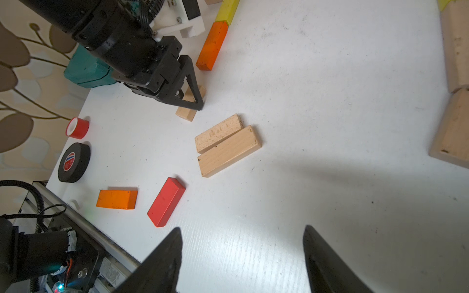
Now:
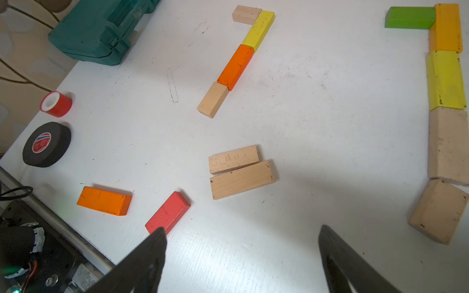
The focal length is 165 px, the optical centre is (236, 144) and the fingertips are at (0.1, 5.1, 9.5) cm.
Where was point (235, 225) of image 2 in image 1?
[227, 198]
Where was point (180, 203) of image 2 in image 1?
[174, 186]
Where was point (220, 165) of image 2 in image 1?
[205, 142]
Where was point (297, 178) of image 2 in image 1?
[285, 137]
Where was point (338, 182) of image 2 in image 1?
[331, 129]
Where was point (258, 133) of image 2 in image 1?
[241, 103]
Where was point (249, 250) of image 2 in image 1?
[243, 221]
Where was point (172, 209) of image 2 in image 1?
[168, 194]
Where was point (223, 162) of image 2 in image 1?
[207, 138]
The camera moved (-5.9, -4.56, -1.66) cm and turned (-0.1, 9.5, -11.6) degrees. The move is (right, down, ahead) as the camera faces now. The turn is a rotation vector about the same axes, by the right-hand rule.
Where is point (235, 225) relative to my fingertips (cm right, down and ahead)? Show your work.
Match in image 1: (227, 198)
Lens distortion: small
Without the rotation = (227, 198) rotated by (0.1, -9.5, 11.6) degrees = (188, 193)
Disparity in x = 188 - 235 = -47 px
Pixels from centre = 188 - 236 = -48 px
Depth = (focal length * move right - pixels from centre * move ahead) / disparity = (165 * (-5.9) - (-48) * (-1.66)) / (-47) = (-973.5 - 79.68) / (-47) = -1053.18 / (-47) = 22.4 cm
Right of the camera: about -0.2 cm
Down from the camera: about 10.3 cm
From the fingertips = (right, down, depth) - fingertips = (-0.2, 10.3, 22.4) - (0.1, 5.1, 9.5) = (-0.3, 5.2, 12.9) cm
Between the fingers? no
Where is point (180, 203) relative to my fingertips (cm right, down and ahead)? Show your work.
Match in image 1: (174, 186)
Lens distortion: small
Without the rotation = (174, 186) rotated by (0.1, -9.5, 11.6) degrees = (132, 172)
Disparity in x = 132 - 180 = -48 px
Pixels from centre = 132 - 236 = -104 px
Depth = (focal length * move right - pixels from centre * move ahead) / disparity = (165 * (-5.9) - (-104) * (-1.66)) / (-48) = (-973.5 - 172.64) / (-48) = -1146.14 / (-48) = 23.9 cm
Right of the camera: about -8.3 cm
Down from the camera: about 8.0 cm
From the fingertips = (right, down, depth) - fingertips = (-8.3, 8.0, 23.9) - (0.1, 5.1, 9.5) = (-8.4, 2.9, 14.4) cm
Between the fingers? no
